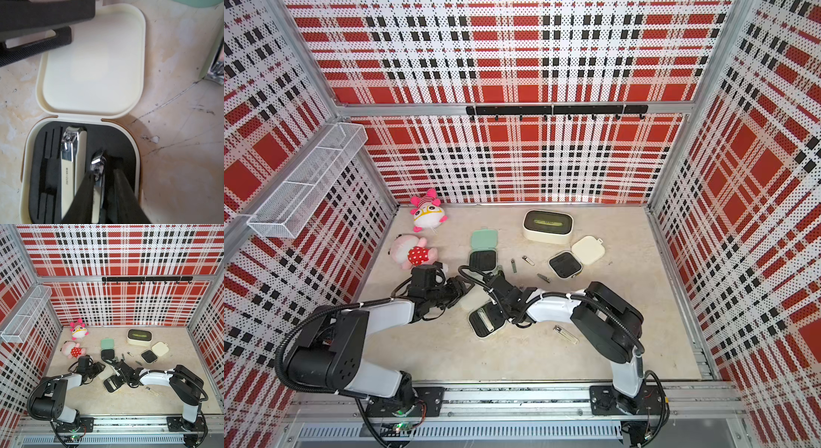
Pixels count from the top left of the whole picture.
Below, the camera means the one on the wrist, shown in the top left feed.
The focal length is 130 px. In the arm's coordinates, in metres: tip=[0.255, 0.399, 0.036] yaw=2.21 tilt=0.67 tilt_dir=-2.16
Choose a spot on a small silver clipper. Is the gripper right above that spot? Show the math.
Small silver clipper: at (98, 164)
Spot straight below the gripper: (103, 180)
Error right in the picture ≈ -0.004 m
Error up in the picture ≈ 0.010 m
Picture right, in the arm's axes = (cos(yaw), sin(yaw)) = (cos(2.21), sin(2.21)) = (-0.597, 0.803)
Picture up, in the arm's axes = (-sin(yaw), cos(yaw)) = (-0.803, -0.597)
Move = error right × picture right + error up × picture up = -0.004 × (-0.597, 0.803) + 0.010 × (-0.803, -0.597) = (-0.006, -0.009) m
New position = tip + move = (0.255, 0.399) + (-0.006, -0.009) = (0.249, 0.390) m
Length of the move = √((-0.006)² + (-0.009)²) = 0.011 m
Lined up (within 0.02 m)? 0.011 < 0.02, so yes
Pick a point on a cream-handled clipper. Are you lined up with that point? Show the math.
Cream-handled clipper: at (71, 164)
Spot straight below the gripper: (103, 180)
Error right in the picture ≈ -0.026 m
Error up in the picture ≈ 0.010 m
Picture right, in the arm's axes = (cos(yaw), sin(yaw)) = (cos(2.21), sin(2.21)) = (-0.597, 0.803)
Picture up, in the arm's axes = (-sin(yaw), cos(yaw)) = (-0.803, -0.597)
Move = error right × picture right + error up × picture up = -0.026 × (-0.597, 0.803) + 0.010 × (-0.803, -0.597) = (0.007, -0.027) m
New position = tip + move = (0.255, 0.399) + (0.007, -0.027) = (0.262, 0.372) m
Length of the move = √(0.007² + (-0.027)²) = 0.028 m
Lined up (within 0.02 m)? 0.028 ≥ 0.02, so no
